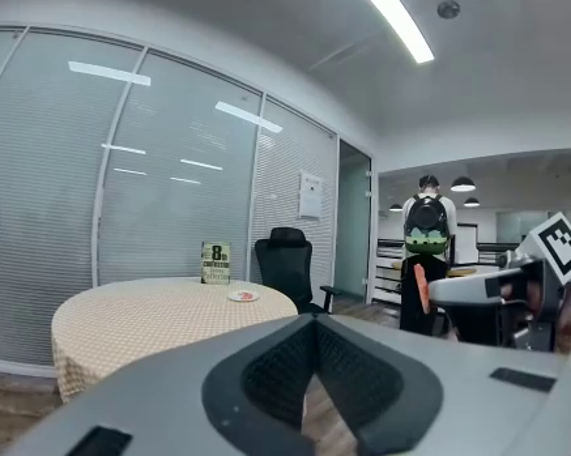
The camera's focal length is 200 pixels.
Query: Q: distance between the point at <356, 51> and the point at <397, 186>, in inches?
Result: 93.4in
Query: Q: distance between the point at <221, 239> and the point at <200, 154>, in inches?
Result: 25.7in
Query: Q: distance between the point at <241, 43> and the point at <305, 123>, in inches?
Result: 41.4in
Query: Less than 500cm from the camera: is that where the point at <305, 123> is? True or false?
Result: True
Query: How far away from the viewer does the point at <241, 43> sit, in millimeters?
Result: 1461mm
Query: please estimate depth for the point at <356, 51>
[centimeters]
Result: 170.2cm
